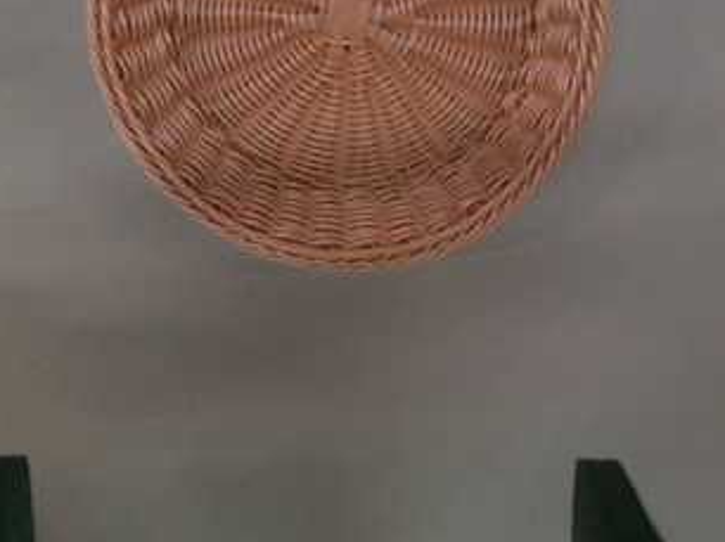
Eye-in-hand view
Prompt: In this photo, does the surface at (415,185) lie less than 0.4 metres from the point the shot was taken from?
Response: no

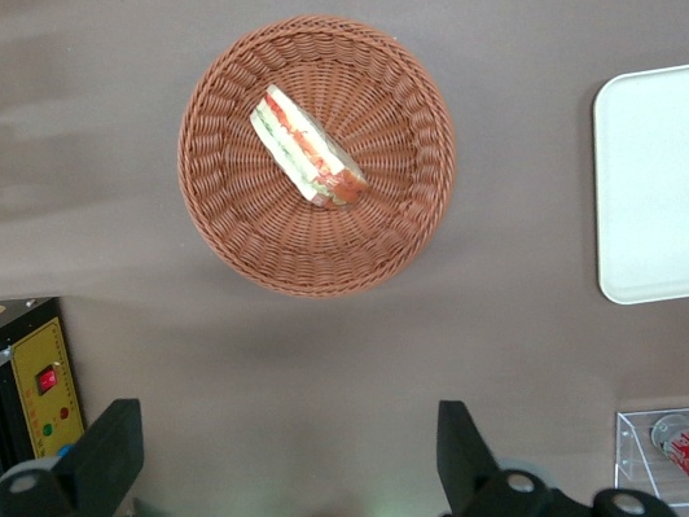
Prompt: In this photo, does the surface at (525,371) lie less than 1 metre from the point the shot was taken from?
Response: yes

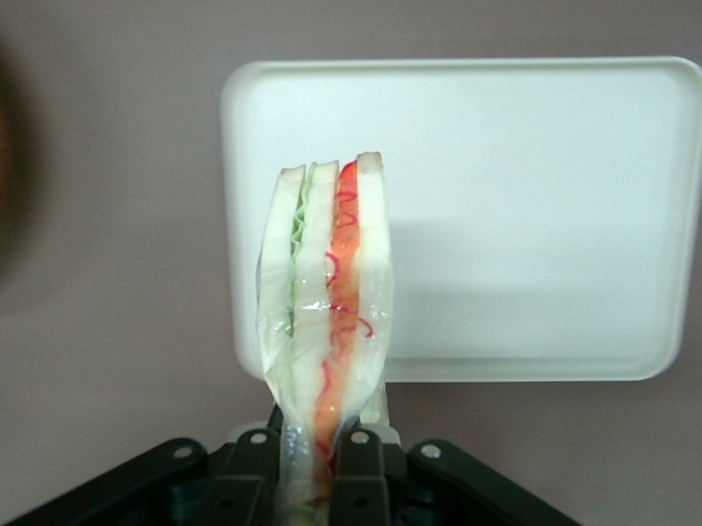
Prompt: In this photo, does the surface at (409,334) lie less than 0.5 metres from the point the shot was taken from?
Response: yes

